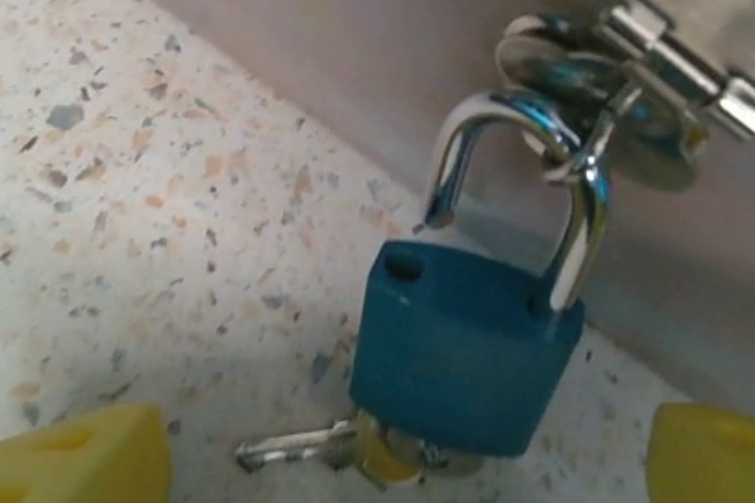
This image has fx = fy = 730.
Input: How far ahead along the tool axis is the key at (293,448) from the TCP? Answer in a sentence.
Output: Along the gripper's pointing direction, the key at (293,448) lies ahead of the fingertips by 0.3 in.
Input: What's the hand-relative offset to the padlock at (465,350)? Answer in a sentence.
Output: The three-part move needed to put the fingertips on the padlock at (465,350) is 0.3 in right, 0.7 in up and 0.1 in back.
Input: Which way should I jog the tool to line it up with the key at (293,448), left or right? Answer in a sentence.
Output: Relative to the end effector, the key at (293,448) falls on the left.
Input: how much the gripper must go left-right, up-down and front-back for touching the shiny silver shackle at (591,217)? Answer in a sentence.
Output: The gripper-frame move from the fingertips to the shiny silver shackle at (591,217) is 0.7 in right, 1.4 in up and 0.2 in back.
